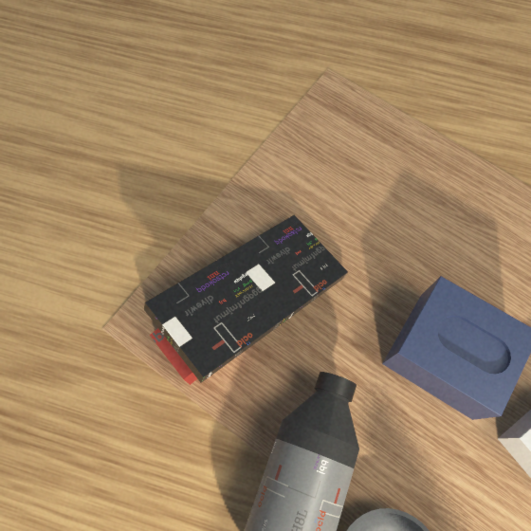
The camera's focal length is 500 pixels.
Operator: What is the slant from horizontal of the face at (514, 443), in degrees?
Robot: 90
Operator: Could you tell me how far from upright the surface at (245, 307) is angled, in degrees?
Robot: 71
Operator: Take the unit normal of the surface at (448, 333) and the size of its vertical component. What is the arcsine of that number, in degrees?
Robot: 90
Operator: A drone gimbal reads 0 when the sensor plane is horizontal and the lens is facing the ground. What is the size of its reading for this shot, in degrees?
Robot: 20
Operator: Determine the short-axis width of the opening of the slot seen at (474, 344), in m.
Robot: 0.029
